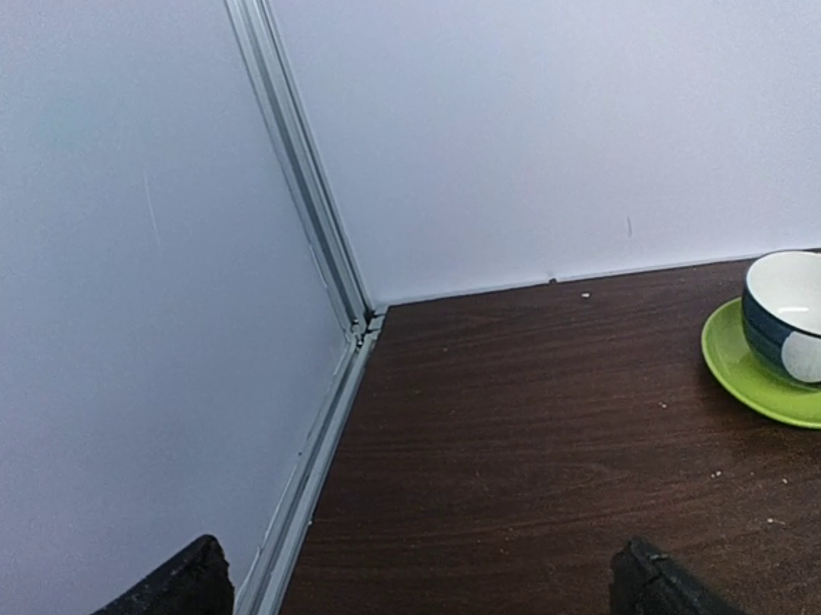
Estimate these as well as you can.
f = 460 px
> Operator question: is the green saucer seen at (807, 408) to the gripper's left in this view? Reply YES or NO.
NO
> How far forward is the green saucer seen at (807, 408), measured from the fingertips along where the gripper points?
Approx. 0.124 m
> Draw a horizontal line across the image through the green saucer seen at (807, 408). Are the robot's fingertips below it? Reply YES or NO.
YES
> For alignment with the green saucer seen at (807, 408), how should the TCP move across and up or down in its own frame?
0.255 m right / 0.054 m down
